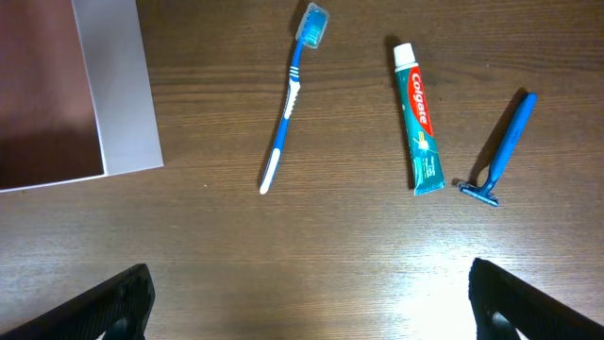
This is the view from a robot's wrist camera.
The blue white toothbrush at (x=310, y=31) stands 0.016 metres high.
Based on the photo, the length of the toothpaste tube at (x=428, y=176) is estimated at 0.145 metres.
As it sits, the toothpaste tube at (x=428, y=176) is 0.022 metres tall.
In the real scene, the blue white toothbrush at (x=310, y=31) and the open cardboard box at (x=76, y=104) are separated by 0.259 metres, point to point.
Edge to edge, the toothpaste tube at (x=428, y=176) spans 0.023 metres.
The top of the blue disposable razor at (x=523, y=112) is 0.016 metres above the table.
